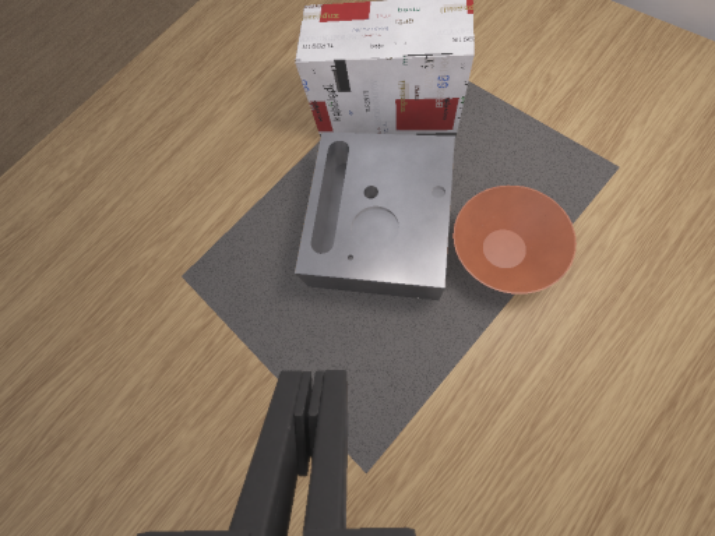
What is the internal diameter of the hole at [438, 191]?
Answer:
1.6 centimetres
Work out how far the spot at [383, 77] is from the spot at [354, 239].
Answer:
18.6 centimetres
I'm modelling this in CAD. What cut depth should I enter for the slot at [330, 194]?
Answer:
4.8 centimetres
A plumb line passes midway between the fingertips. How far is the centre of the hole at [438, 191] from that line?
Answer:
22.1 centimetres
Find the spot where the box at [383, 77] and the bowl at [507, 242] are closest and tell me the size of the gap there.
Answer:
10.6 centimetres
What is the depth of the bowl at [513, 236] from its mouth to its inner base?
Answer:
3.7 centimetres
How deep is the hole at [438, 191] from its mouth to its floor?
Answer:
0.5 centimetres
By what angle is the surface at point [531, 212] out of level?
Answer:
43°
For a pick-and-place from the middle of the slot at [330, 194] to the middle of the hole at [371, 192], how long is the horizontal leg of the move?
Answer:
4.8 centimetres
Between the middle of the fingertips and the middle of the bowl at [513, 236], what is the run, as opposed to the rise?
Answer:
22.1 centimetres
